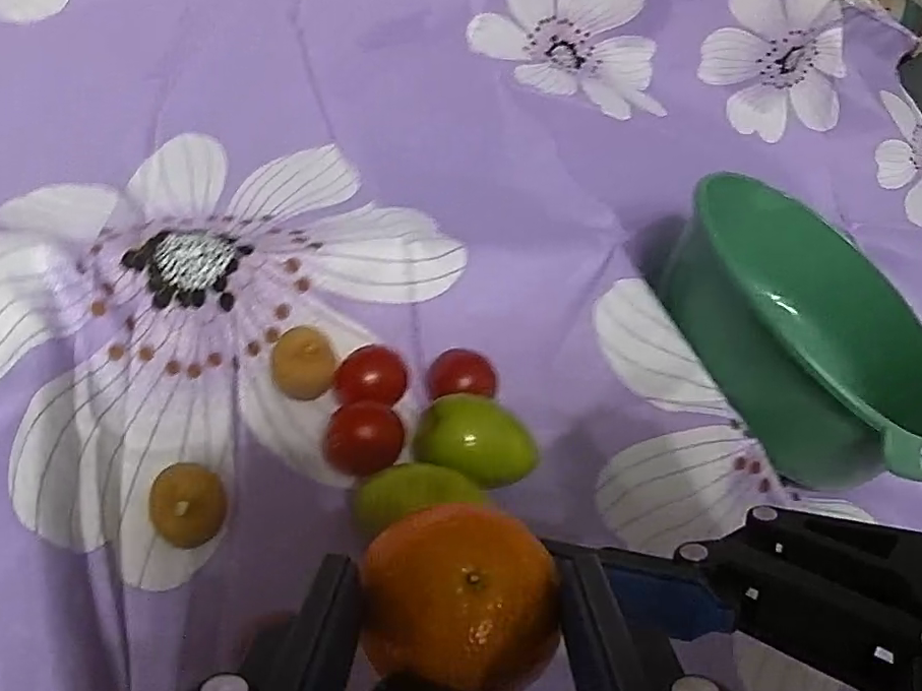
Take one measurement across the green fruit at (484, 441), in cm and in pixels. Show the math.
Actual size ≈ 4.7 cm
Endpoints: (421, 416), (537, 463)
Apparent size = √((537 - 421)² + (463 - 416)²) = 125 px
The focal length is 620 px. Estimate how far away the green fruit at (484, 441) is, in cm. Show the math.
Distance = focal length × actual size / apparent size = 620 × 4.7 / 125 = 23.3 cm
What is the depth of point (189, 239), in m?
0.226
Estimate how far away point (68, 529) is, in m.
0.153
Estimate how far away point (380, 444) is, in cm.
21.6
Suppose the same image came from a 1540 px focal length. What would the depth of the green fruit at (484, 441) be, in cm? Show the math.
Distance = focal length × actual size / apparent size = 1540 × 4.7 / 125 = 57.9 cm
